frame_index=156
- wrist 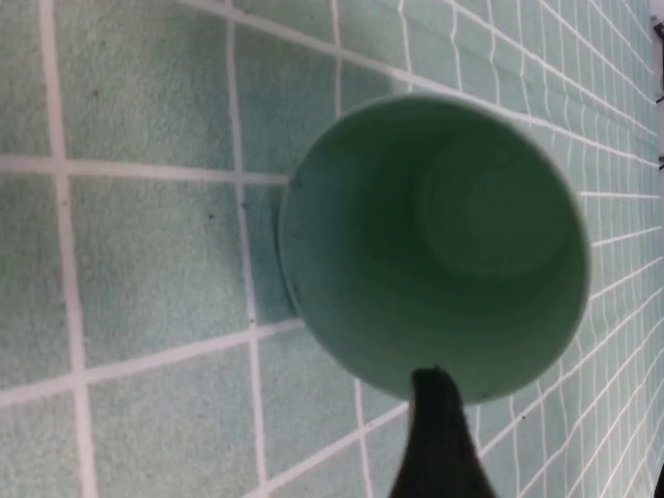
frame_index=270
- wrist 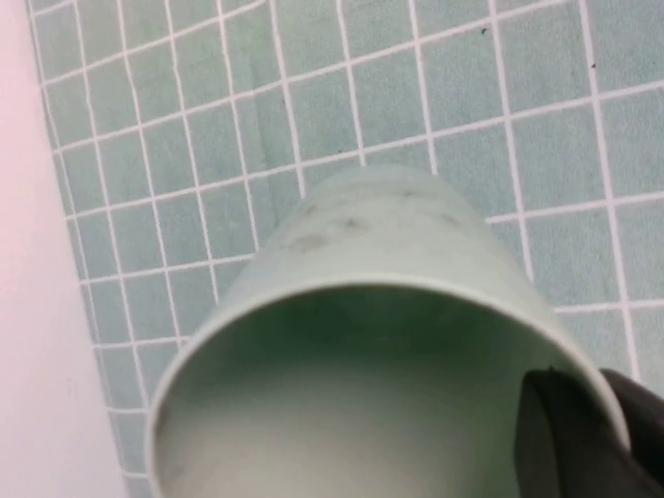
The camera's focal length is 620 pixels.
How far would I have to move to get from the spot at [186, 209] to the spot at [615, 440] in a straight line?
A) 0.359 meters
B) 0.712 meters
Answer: A
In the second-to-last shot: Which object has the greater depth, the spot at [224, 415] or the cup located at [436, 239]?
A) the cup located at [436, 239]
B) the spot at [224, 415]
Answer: A
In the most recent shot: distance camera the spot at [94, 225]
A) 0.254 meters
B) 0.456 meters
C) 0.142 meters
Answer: B
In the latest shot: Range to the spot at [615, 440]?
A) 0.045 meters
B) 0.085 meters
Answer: B
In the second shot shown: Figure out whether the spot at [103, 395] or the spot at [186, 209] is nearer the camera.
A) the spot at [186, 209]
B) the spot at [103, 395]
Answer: A
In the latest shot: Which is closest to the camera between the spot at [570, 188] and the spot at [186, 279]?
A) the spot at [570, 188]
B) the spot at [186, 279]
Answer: A
